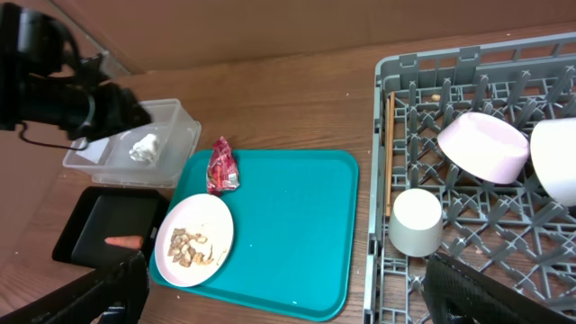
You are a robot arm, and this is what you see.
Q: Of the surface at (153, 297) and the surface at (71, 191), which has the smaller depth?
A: surface at (153, 297)
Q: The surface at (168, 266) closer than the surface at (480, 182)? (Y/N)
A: N.
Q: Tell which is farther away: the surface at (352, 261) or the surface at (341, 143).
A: surface at (341, 143)
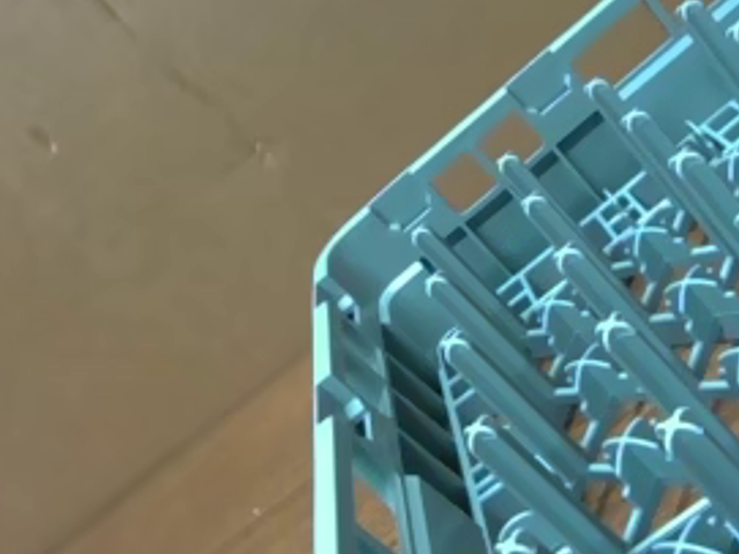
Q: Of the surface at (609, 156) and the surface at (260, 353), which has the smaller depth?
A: surface at (609, 156)
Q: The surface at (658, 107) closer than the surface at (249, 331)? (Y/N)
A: Y.
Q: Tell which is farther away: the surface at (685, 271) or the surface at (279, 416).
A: surface at (279, 416)
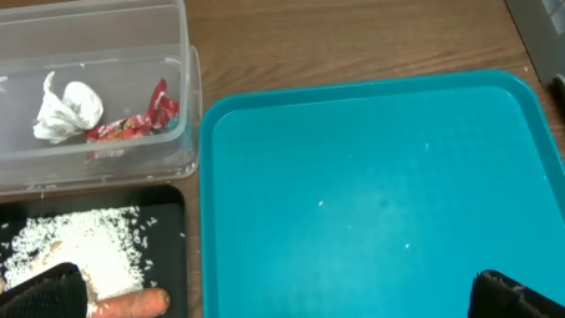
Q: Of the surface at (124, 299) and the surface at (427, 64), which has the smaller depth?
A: surface at (124, 299)
